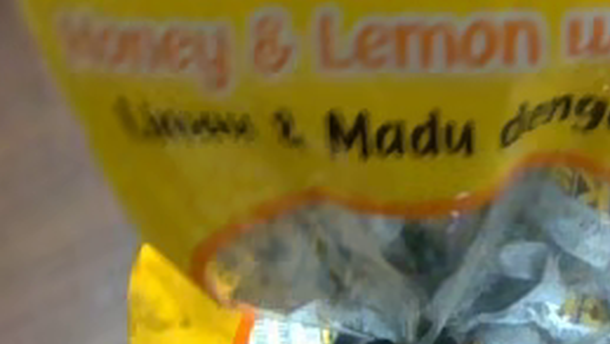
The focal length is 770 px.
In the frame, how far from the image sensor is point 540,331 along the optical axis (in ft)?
0.315

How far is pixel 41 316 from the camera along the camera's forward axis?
135 mm

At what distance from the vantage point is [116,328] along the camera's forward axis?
0.135m

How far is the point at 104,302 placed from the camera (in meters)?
0.133
